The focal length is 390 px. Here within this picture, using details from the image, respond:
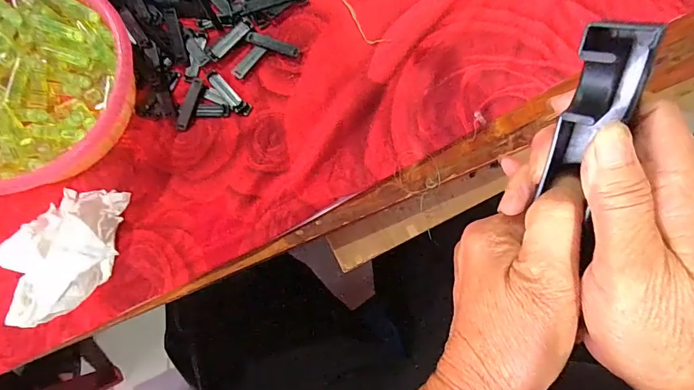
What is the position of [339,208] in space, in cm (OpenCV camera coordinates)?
(-0.6, 1.0, 30.9)

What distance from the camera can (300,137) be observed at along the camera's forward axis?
32.1 centimetres

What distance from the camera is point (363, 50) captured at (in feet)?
1.096

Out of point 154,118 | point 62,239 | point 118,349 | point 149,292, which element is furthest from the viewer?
point 118,349

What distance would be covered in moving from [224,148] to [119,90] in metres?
0.082

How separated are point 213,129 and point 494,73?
0.238 metres

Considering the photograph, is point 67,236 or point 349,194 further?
point 349,194

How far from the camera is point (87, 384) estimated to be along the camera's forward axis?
739 millimetres

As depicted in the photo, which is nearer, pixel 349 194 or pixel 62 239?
pixel 62 239

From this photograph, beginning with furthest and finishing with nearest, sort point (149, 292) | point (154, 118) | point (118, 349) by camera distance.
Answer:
point (118, 349), point (154, 118), point (149, 292)

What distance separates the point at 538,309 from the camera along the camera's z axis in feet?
0.564

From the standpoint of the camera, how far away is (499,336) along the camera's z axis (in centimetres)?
18.0

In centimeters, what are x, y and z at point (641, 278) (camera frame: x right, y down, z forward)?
(10.9, 3.1, 14.6)

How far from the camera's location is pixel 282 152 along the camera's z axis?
1.043 ft

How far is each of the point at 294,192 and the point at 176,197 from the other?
0.304 ft

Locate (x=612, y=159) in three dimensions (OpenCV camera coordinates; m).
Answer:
(0.105, -0.014, 0.156)

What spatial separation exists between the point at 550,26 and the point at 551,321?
276 millimetres

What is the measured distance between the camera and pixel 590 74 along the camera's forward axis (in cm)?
17.2

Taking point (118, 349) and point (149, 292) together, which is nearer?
point (149, 292)

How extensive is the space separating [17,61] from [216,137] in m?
0.162

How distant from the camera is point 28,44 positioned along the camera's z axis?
0.307 m

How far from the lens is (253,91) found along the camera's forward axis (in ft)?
1.079

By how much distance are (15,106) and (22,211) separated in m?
0.080
